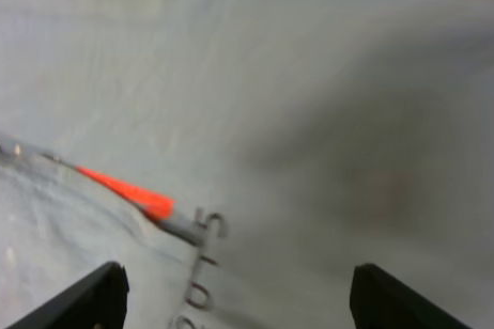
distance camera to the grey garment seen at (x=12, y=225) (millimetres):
186
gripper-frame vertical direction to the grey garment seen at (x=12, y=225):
down
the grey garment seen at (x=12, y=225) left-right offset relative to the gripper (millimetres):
left by 122
